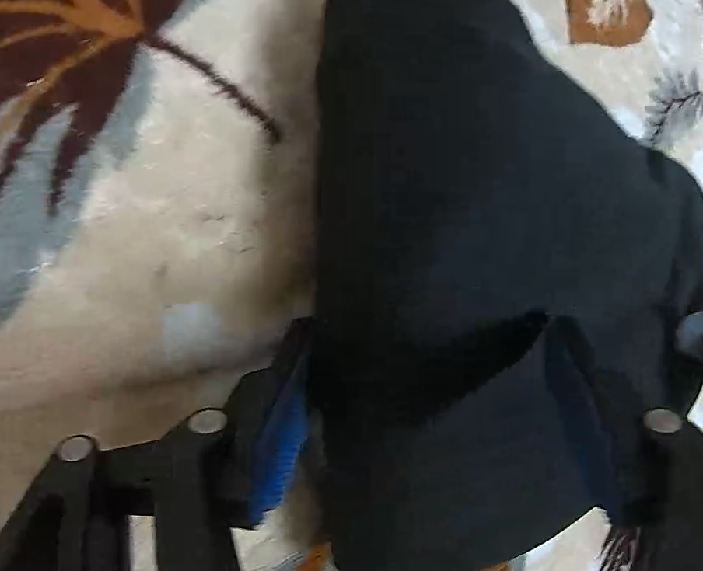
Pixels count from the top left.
How much farther the surface at (330, 210) is than the surface at (674, 430) from the camera: 4.7 cm.
How much farther the surface at (342, 266) is than the leaf-patterned blanket @ (70, 160) from the camera: 2.4 cm.
How much farther the surface at (136, 201) is than the surface at (207, 506) from the camera: 3.2 cm.
From the look of it, the surface at (260, 243) is 11.7 cm from the camera.
The Euclidean distance from the surface at (330, 210) to the surface at (136, 201) measures 4.6 cm.
